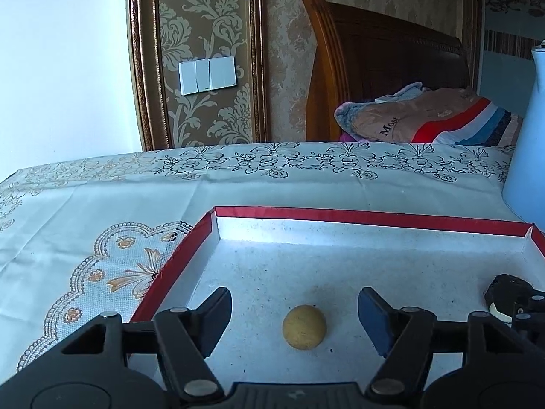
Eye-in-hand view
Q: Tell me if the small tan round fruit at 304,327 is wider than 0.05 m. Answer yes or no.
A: no
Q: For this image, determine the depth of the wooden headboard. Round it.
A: about 1.16 m
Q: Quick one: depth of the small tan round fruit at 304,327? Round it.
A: about 0.19 m
